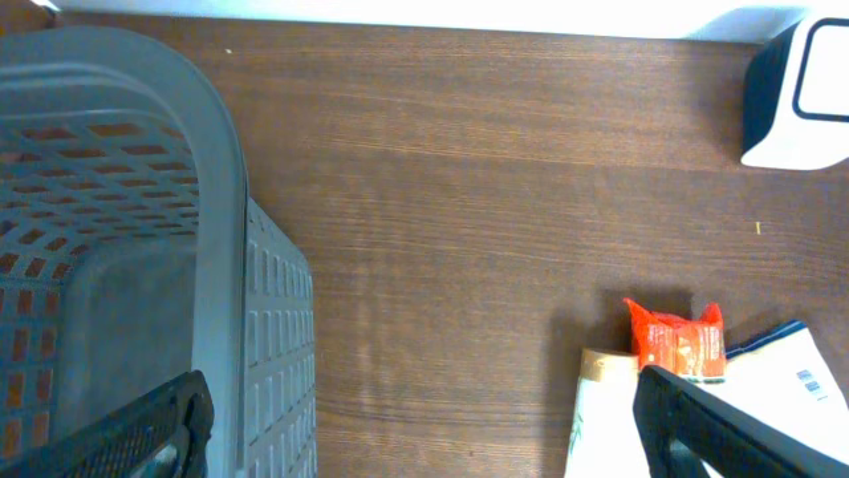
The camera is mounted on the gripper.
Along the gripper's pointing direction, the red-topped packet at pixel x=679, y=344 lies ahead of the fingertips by 22.9 cm.
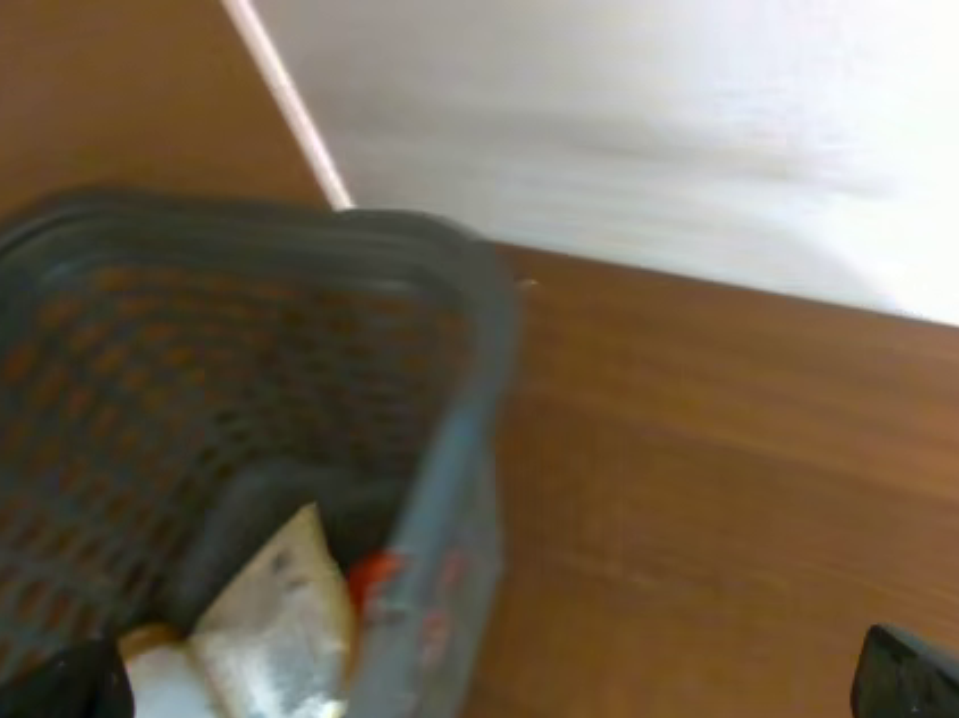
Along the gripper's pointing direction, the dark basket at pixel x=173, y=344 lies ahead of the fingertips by 36.6 cm.
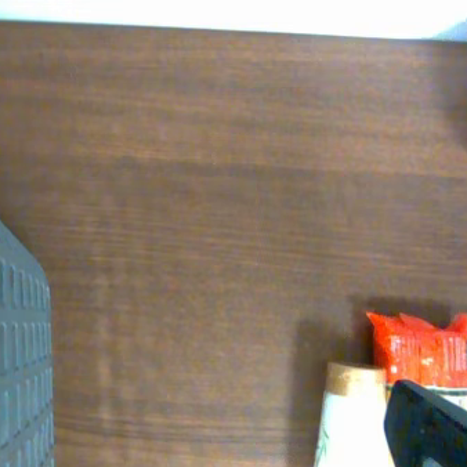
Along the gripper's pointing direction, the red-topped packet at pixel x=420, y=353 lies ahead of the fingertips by 23.3 cm.
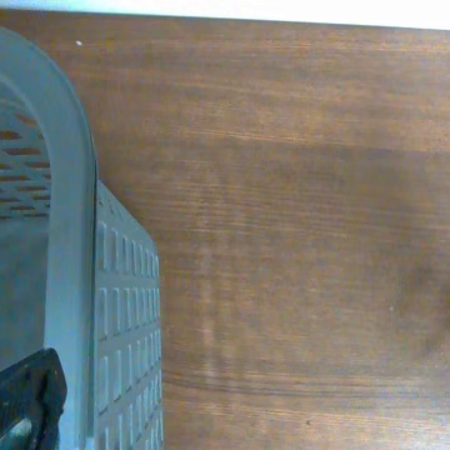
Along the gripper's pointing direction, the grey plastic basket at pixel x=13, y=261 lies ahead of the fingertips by 29.8 cm.
